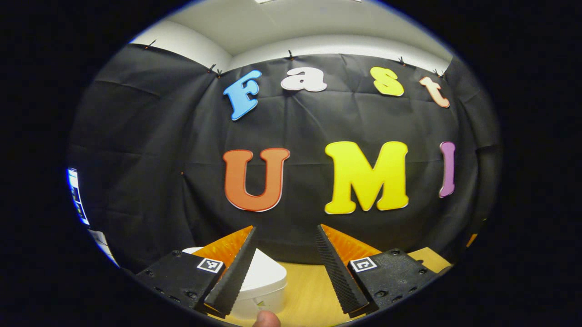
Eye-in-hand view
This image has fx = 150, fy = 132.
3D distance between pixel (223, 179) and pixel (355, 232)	644mm.
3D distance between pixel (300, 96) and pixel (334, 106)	173mm.
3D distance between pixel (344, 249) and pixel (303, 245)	514mm.
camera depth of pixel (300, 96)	630mm.
